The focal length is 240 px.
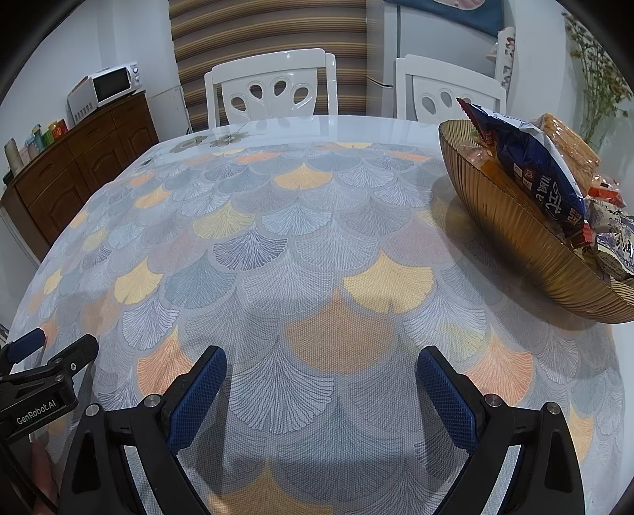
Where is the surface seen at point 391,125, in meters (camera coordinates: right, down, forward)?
(0.139, -0.298, 0.384)

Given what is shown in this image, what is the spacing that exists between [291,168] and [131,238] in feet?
0.614

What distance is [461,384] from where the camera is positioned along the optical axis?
75 millimetres

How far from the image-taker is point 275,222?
0.190m

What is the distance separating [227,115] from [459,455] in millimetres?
770

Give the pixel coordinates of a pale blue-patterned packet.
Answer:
(614, 237)

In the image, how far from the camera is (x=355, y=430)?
0.319 ft

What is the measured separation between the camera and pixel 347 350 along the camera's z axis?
12.3 cm

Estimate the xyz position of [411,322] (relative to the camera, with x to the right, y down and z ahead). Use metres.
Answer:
(0.052, 0.023, 0.129)

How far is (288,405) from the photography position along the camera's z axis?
0.106 metres

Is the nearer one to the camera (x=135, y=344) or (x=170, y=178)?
(x=135, y=344)

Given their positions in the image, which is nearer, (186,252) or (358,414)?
(358,414)

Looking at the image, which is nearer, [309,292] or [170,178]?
[309,292]

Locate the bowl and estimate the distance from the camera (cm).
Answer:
(510, 233), 10.3 cm

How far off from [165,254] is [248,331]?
111 millimetres

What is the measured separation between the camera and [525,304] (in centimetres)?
12.7

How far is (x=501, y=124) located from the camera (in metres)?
0.087

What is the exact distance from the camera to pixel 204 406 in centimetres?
8.3

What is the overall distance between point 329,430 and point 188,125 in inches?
77.17
